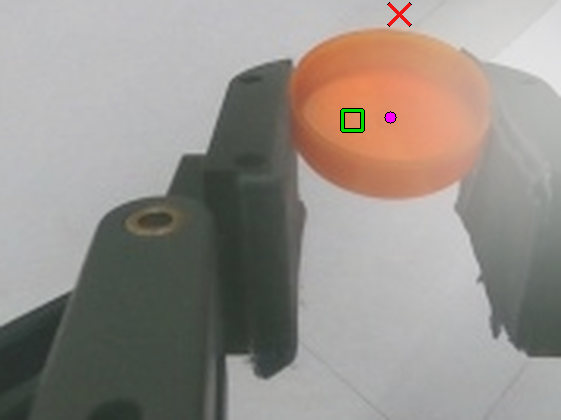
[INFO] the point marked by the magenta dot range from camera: 10.6 cm.
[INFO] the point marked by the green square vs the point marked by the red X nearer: The point marked by the green square.
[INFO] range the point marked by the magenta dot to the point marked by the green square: 0.6 cm.
